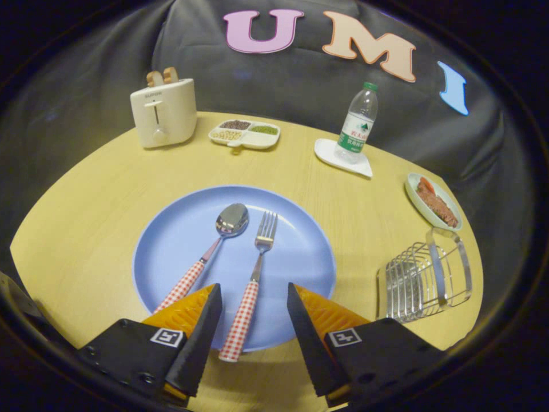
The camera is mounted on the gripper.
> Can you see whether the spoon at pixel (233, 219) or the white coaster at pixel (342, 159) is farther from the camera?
white coaster
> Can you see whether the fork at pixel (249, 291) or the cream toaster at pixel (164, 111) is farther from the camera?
cream toaster
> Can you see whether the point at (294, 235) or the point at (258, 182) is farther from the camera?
point at (258, 182)
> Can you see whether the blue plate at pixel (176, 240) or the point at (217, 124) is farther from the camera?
point at (217, 124)
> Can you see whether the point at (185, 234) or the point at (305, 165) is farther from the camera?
point at (305, 165)
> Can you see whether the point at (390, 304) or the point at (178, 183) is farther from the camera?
point at (178, 183)
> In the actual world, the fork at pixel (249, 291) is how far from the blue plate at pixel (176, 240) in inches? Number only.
4.3
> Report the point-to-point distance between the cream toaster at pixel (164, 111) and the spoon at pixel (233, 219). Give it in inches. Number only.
11.8
